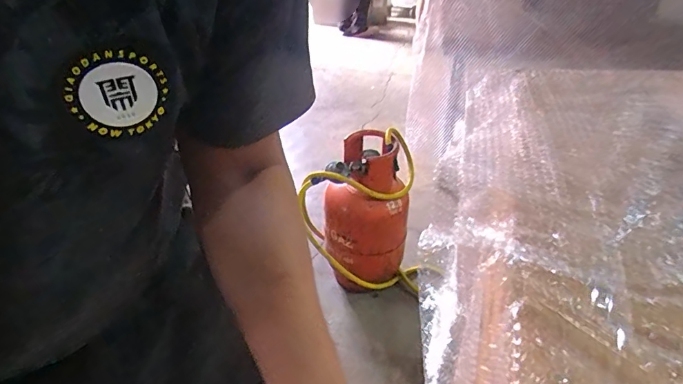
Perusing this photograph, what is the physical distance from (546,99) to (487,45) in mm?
878

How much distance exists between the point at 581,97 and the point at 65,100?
0.687 m

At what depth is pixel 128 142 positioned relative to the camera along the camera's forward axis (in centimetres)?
25.5

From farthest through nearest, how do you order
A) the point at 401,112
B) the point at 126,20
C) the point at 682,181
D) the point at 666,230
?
the point at 401,112 → the point at 682,181 → the point at 666,230 → the point at 126,20

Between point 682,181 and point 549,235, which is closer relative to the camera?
point 549,235

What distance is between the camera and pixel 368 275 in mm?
1538

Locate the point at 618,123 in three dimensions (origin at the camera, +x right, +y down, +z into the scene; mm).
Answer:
(363, -89, 573)

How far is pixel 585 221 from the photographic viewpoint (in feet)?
1.379

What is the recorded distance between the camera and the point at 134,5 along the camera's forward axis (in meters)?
0.209

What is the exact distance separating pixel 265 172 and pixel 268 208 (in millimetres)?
34

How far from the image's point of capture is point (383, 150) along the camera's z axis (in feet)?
4.657

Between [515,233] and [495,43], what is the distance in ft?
3.944

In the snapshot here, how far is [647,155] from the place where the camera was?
0.503 metres

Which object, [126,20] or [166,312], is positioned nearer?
[126,20]

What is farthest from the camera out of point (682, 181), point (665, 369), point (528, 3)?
point (528, 3)

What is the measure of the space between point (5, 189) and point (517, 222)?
413 mm

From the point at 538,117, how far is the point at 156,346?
23.26 inches

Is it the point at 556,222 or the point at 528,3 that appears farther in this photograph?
the point at 528,3

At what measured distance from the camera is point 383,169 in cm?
139.1

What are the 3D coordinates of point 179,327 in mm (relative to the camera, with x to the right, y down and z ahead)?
(-200, 168, 542)

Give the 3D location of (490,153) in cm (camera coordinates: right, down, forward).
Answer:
(19.3, -4.9, 56.4)

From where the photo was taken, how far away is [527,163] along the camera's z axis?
525mm

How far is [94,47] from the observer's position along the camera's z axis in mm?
213
